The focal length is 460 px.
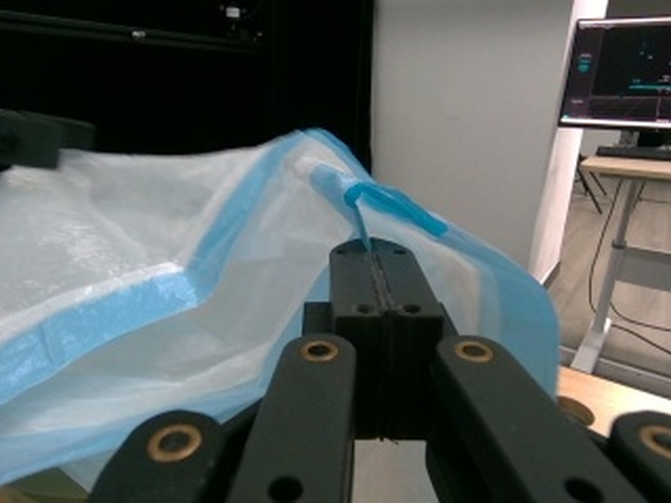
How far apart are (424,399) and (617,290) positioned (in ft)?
8.344

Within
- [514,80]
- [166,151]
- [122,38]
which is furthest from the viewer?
[514,80]

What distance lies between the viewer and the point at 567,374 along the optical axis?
526 millimetres

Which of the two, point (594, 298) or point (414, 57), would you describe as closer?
point (414, 57)

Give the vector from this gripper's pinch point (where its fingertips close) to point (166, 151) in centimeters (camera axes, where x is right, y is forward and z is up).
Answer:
(-52.1, 126.4, 31.0)

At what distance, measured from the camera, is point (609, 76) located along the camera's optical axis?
1.535 meters

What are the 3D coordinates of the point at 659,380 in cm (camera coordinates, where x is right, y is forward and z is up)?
(109.4, 154.8, -43.6)

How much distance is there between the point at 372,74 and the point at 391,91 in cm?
11.3

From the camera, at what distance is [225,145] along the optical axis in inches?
60.91

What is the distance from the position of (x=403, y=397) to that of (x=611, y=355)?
6.338ft

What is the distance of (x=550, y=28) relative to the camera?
1.531 metres

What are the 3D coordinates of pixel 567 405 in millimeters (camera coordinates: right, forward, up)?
(240, 474, -160)

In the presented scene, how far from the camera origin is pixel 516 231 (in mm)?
1762

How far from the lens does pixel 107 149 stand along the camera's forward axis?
123.0cm

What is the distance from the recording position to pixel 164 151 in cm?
137.2

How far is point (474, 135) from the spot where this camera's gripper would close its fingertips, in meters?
1.772

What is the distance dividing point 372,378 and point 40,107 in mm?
1274

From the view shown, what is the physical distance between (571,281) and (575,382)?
78.71 inches

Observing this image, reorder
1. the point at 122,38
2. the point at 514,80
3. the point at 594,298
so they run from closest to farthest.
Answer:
the point at 122,38
the point at 514,80
the point at 594,298

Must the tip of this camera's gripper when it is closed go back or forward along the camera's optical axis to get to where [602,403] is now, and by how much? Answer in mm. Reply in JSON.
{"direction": "forward", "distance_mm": 365}

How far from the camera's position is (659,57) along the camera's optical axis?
57.63 inches

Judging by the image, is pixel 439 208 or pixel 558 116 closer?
pixel 558 116

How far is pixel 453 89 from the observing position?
1737mm

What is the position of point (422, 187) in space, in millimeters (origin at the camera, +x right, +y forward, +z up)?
(364, 1922, 269)

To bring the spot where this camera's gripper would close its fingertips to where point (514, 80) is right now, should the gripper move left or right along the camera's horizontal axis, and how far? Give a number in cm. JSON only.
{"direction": "right", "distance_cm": 63.0}

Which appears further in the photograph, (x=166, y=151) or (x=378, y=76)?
(x=378, y=76)

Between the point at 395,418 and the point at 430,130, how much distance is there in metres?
1.861
